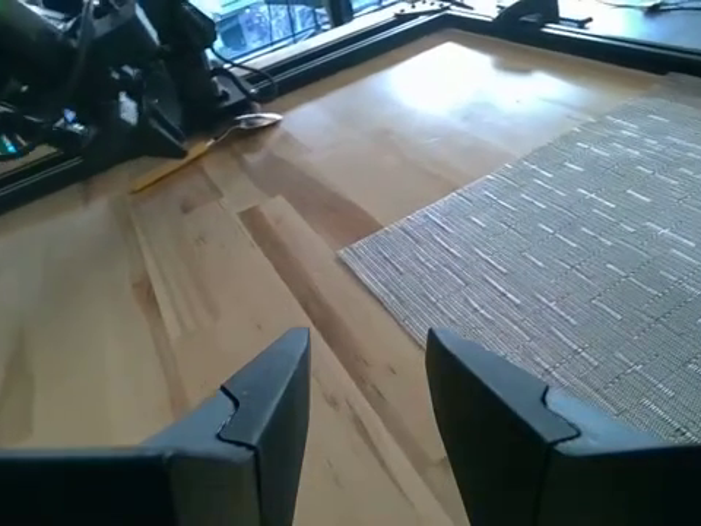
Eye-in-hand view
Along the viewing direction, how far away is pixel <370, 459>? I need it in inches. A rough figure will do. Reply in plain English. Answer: From where the picture was taken, pixel <370, 459> is about 9 in away.
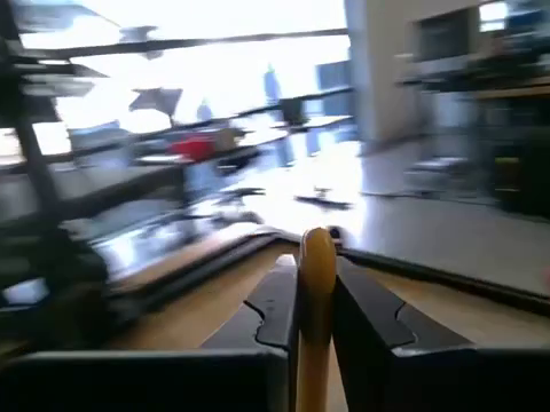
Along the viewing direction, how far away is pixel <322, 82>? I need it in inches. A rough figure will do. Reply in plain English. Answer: From where the picture was taken, pixel <322, 82> is about 182 in away.
